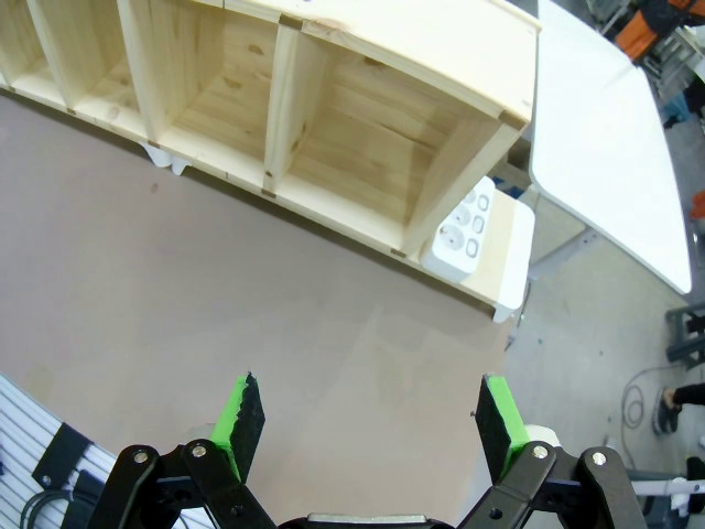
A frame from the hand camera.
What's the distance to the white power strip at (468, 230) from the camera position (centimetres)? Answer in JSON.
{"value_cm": 53.8}

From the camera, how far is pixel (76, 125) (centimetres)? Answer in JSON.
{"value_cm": 54.6}

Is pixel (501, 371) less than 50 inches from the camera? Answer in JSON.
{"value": true}

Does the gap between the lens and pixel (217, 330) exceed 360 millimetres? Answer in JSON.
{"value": true}

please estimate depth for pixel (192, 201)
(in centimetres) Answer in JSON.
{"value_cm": 55.0}

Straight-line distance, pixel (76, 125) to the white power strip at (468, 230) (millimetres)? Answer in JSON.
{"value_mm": 677}

